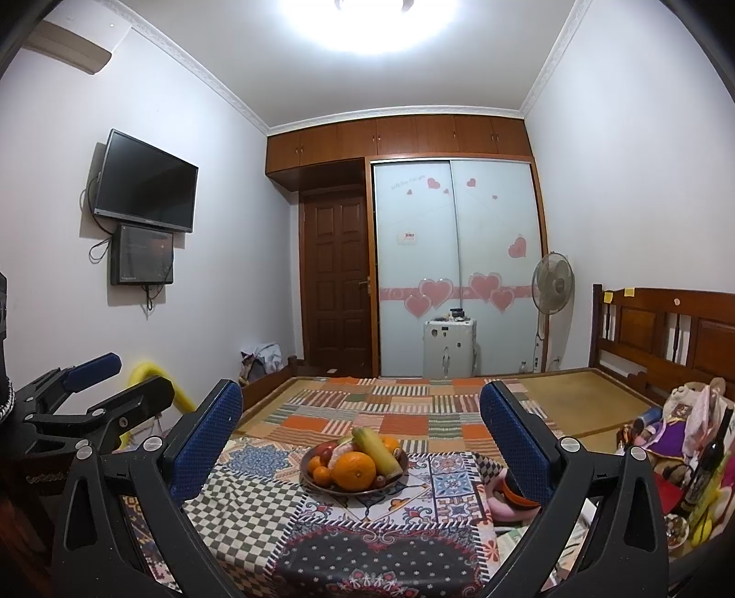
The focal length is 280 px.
When the point at 264,229 and the bowl located at 307,477 are compared by distance to the camera, the closer is the bowl located at 307,477.
As far as I can tell, the point at 385,345 is 2.40 m from the camera.
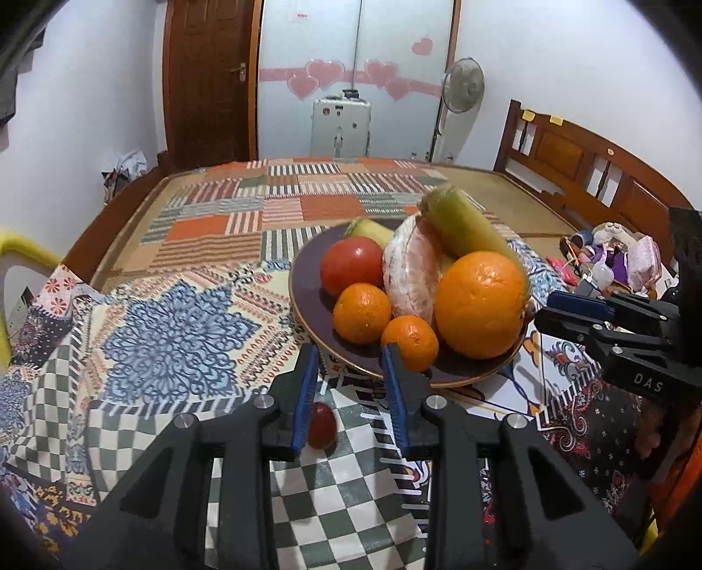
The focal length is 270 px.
When the dark plate located at 307,281 and the small dark red fruit located at 322,425 are compared by distance to the camera, the closer is the small dark red fruit.
As far as I can tell, the point at 345,488 is 0.11 m from the camera.
